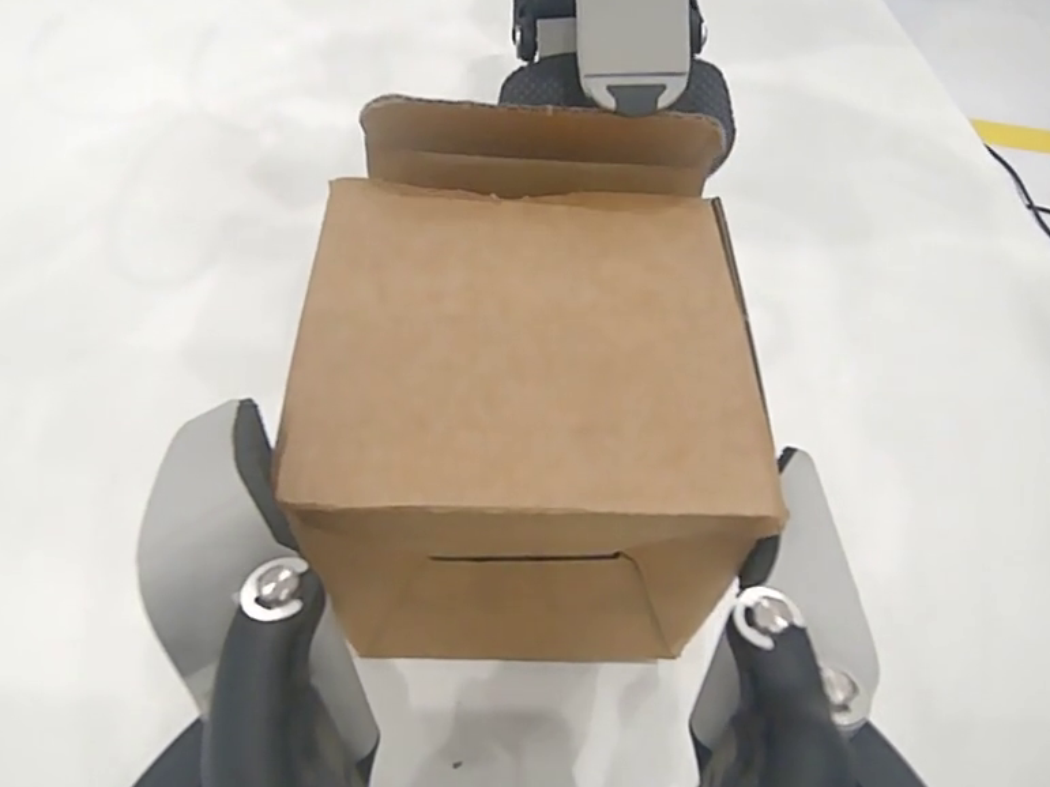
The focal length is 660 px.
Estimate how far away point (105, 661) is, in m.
0.153
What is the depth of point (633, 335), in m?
0.113
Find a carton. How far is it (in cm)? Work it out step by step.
Pixel: (527, 375)
Opposite edges: (282, 413), (771, 438)
Span in the image = √((771 − 282)² + (438 − 413)²) = 490 px
Actual span ≈ 7.7 cm
Depth = focal length × actual span / span in the image = 660 × 7.7 / 490 = 10.4 cm
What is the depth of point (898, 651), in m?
0.179
